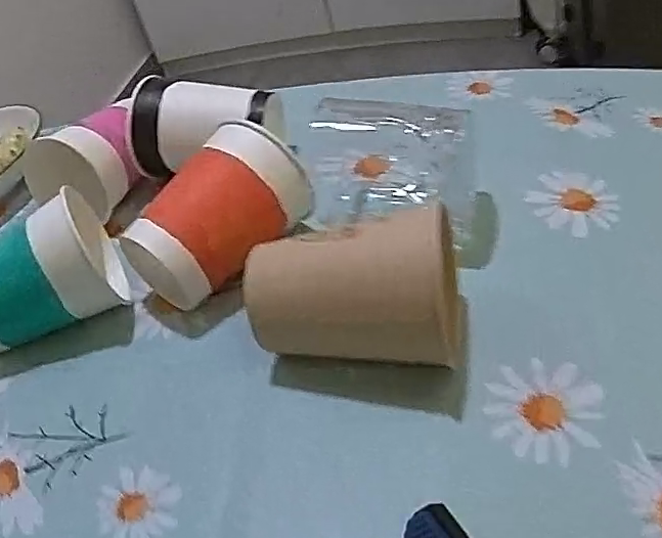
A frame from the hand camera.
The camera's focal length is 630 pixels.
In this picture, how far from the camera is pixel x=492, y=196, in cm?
37 cm.
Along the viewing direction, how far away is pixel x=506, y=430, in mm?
Close to 252 mm.
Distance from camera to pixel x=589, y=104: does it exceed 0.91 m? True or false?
False.
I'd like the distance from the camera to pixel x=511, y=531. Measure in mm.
Depth: 218 mm.
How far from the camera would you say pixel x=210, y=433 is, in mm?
It's about 271 mm away.
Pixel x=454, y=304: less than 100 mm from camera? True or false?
False.
